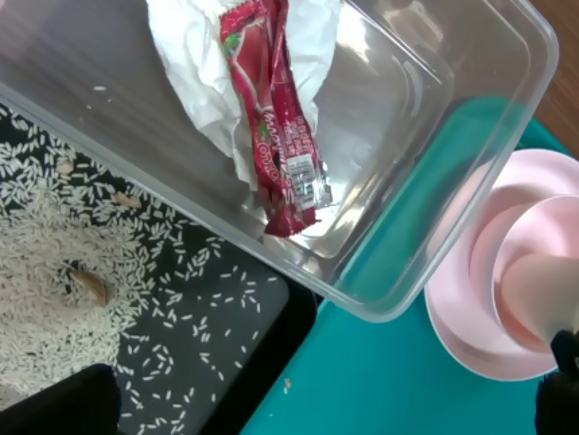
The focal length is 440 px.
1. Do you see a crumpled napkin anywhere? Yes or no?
yes
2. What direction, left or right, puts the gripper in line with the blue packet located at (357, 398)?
not in the image
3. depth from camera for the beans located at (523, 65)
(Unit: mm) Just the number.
not in frame
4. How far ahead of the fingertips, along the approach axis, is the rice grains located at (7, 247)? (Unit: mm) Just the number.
158
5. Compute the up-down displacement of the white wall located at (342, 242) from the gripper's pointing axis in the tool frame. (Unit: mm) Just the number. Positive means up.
not visible
